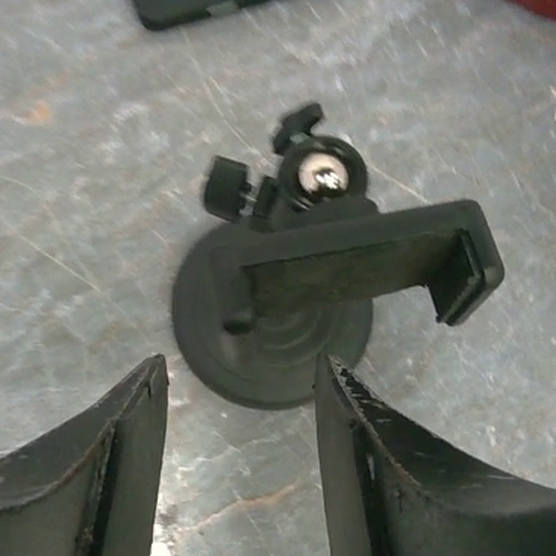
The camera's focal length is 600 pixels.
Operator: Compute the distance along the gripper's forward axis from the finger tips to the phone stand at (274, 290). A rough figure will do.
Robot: 2 centimeters
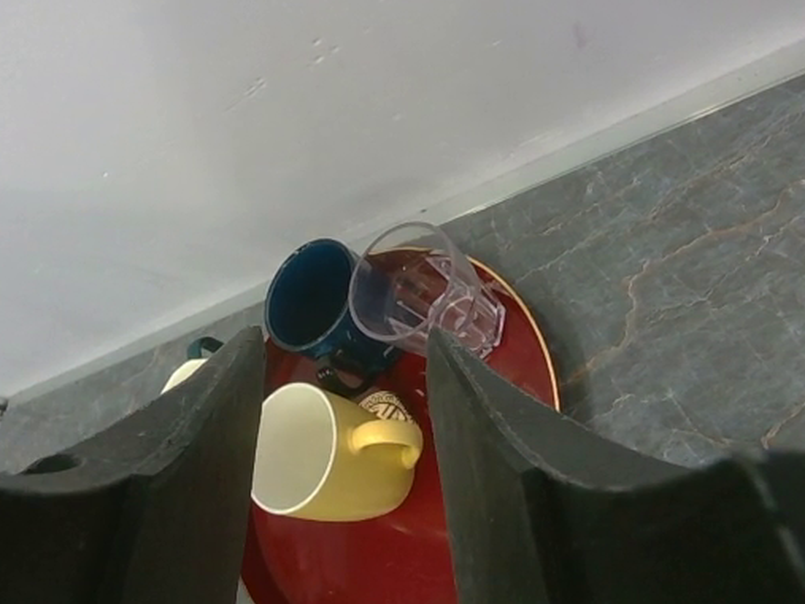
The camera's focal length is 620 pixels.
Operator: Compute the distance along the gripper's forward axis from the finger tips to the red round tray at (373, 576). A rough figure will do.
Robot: 3 centimeters
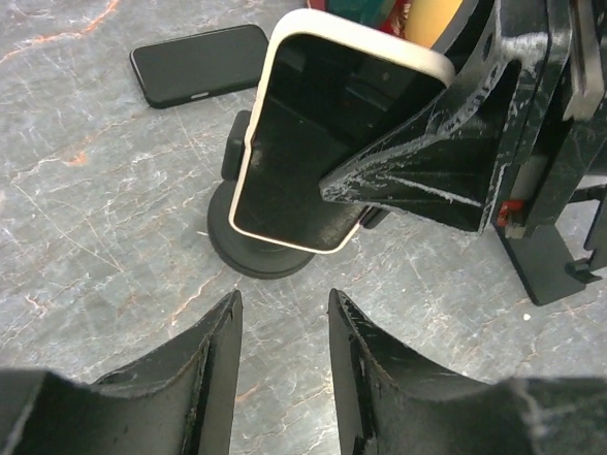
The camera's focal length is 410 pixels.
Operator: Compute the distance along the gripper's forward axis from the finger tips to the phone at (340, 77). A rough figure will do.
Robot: 7 centimeters
